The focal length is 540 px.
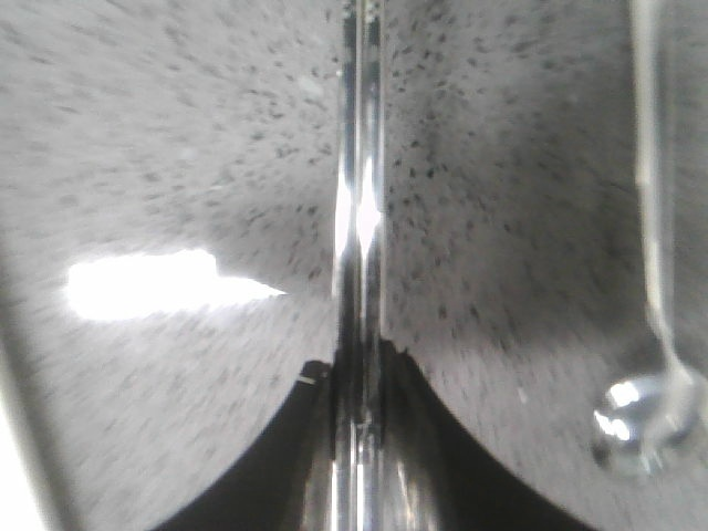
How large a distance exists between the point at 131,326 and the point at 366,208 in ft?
0.259

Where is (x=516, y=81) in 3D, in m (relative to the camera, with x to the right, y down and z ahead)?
(0.043, -0.044, 0.141)

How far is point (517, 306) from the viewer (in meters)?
0.157

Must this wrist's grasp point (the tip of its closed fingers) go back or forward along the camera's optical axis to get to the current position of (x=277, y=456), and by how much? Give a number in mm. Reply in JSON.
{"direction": "back", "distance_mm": 39}

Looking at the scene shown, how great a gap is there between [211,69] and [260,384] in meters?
0.091

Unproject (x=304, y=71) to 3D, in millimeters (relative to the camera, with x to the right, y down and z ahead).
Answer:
(-12, -47, 142)

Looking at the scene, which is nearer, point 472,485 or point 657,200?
point 472,485

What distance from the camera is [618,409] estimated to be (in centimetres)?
16.4

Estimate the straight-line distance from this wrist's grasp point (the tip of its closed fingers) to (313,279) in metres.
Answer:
0.049

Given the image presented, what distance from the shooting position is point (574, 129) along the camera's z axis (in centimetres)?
14.4

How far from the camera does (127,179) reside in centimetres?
15.1

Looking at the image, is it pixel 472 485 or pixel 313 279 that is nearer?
pixel 472 485

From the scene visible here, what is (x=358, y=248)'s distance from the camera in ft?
0.457

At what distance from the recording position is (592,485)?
0.170 metres

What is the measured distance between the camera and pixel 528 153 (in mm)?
146

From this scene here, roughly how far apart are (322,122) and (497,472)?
100mm

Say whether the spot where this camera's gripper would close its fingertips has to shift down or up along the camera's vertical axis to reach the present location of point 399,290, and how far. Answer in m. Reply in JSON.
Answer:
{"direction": "up", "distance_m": 0.021}

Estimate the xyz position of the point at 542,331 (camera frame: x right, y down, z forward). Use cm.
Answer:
(5.5, 2.3, 15.8)

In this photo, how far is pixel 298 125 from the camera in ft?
0.478

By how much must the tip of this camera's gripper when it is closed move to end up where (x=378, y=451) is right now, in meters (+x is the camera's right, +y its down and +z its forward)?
(0.005, 0.021, 0.029)

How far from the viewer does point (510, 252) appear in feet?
0.501

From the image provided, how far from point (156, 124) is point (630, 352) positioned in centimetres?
14.8

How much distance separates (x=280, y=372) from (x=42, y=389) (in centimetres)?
7.3

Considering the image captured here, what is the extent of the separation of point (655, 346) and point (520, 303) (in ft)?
0.135

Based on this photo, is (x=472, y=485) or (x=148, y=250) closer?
(x=472, y=485)
